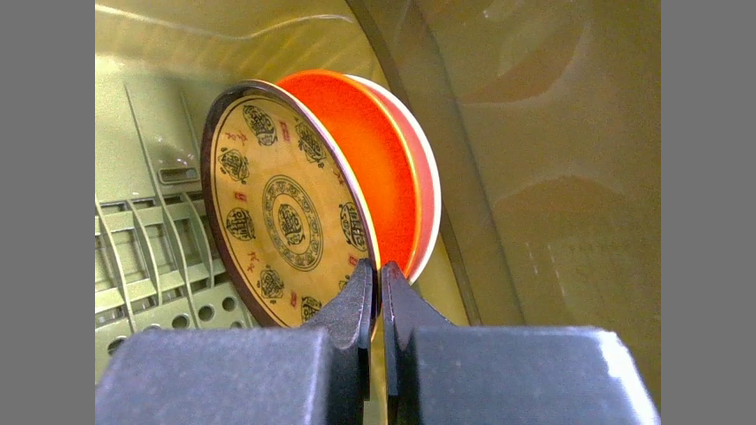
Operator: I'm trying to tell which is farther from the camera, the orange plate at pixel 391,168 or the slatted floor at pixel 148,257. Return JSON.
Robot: {"value": "slatted floor"}
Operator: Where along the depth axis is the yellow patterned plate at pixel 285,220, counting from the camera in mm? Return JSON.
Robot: {"value_mm": 180}
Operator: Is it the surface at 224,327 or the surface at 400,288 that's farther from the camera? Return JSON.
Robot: {"value": "surface at 224,327"}
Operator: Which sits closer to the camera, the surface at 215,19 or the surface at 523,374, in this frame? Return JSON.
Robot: {"value": "surface at 523,374"}
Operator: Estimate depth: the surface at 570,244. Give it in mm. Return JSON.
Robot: {"value_mm": 201}
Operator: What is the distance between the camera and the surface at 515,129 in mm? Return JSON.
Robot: {"value_mm": 206}
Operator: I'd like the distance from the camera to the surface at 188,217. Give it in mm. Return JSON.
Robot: {"value_mm": 225}
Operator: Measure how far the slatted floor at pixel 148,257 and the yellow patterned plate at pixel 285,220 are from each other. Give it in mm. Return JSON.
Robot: {"value_mm": 92}
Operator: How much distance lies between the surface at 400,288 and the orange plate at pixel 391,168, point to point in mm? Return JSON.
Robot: {"value_mm": 80}
